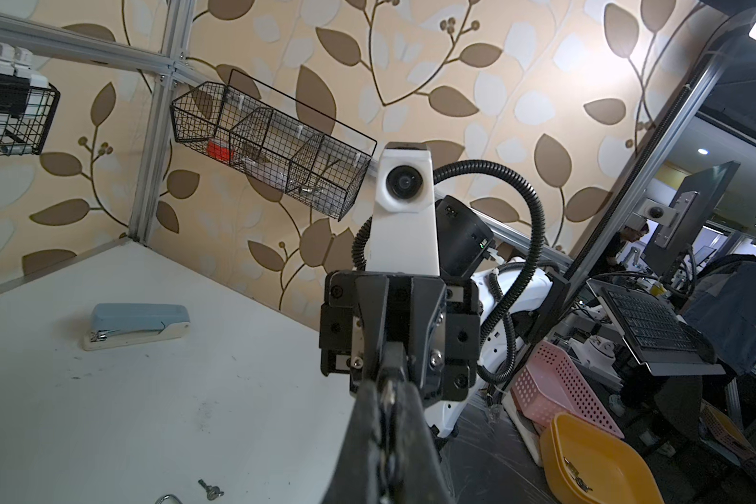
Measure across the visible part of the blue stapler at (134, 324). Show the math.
Real span ≈ 6.9 cm
Opposite edges: (131, 303), (137, 343)
Span in the image = sqrt((137 - 131)^2 + (343 - 303)^2) = 40 px
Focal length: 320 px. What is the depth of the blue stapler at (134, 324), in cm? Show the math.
Depth = focal length * real span / span in the image = 320 * 6.9 / 40 = 55.2 cm
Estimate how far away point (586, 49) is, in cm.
64.4
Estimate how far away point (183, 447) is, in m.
0.47
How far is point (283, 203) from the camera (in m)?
0.80
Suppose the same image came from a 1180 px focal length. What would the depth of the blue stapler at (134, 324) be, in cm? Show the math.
Depth = focal length * real span / span in the image = 1180 * 6.9 / 40 = 203.6 cm
